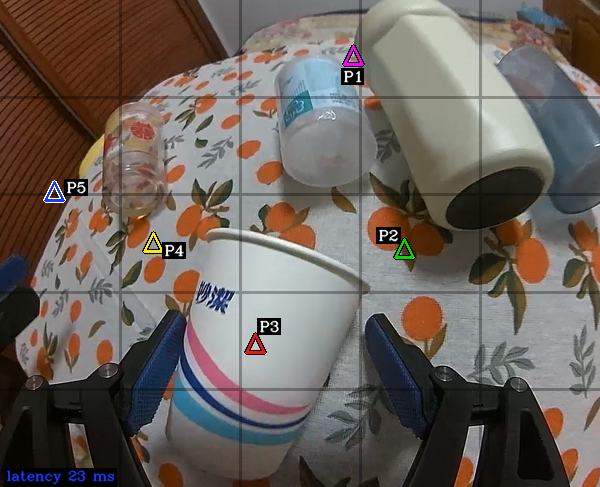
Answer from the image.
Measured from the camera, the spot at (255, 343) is 82 mm away.
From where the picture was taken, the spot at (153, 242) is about 194 mm away.
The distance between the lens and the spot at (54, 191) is 543 mm.
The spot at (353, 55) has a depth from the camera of 250 mm.
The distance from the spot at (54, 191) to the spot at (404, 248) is 838 mm.
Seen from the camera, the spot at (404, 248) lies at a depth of 142 mm.
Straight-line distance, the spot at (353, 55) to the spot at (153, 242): 270 mm.
